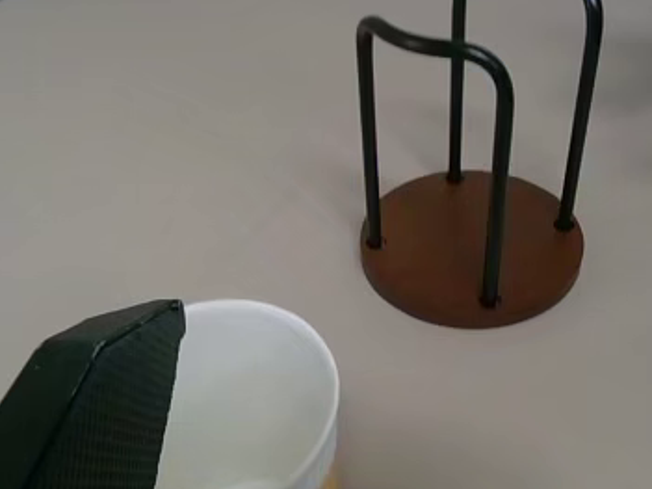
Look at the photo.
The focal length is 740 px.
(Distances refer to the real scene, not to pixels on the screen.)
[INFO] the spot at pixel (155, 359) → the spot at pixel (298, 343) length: 0.123 metres
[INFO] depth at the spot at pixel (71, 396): 0.068 metres
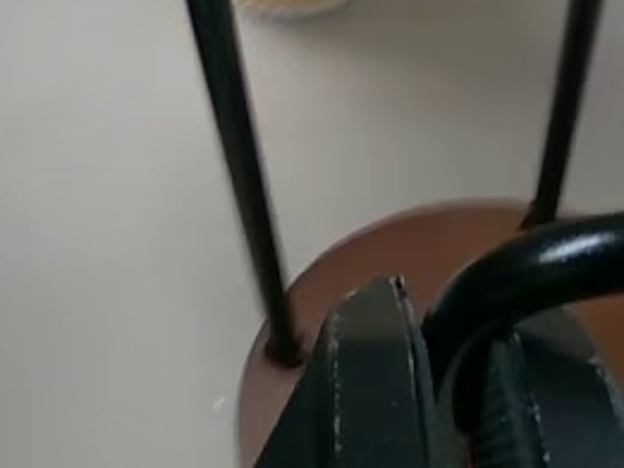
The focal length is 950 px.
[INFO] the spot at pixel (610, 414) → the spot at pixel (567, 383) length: 0.004 metres
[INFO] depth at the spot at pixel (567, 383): 0.072 metres
